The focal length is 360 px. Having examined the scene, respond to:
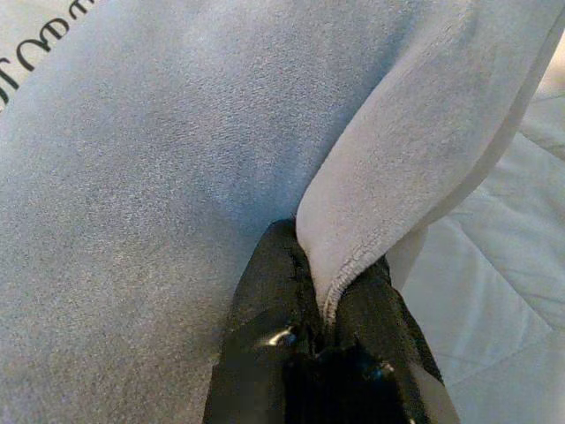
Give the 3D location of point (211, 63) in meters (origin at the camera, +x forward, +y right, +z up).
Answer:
(0.094, -0.019, 0.039)

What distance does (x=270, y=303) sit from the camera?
2.46 inches

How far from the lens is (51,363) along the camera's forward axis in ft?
0.231

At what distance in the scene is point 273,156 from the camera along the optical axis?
0.092m

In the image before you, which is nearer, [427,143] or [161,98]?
[427,143]

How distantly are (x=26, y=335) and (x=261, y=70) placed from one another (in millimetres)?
80

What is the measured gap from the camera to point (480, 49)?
0.245 ft

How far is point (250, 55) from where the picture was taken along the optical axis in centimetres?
9.3

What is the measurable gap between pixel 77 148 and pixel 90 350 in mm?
50

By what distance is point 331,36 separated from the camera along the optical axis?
0.092 metres

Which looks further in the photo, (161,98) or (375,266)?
(161,98)

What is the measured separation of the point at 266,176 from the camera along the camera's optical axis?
3.64 inches

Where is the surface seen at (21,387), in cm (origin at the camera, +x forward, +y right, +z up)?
(6.8, -4.9, -3.4)

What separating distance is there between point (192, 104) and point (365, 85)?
4.5cm

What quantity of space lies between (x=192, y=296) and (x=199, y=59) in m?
0.061

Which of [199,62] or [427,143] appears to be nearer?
[427,143]

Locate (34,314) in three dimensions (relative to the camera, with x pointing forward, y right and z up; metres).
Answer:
(0.074, -0.051, -0.022)

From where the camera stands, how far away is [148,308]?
0.078 metres

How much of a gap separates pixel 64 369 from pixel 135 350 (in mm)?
13

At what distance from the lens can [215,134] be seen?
0.091 m
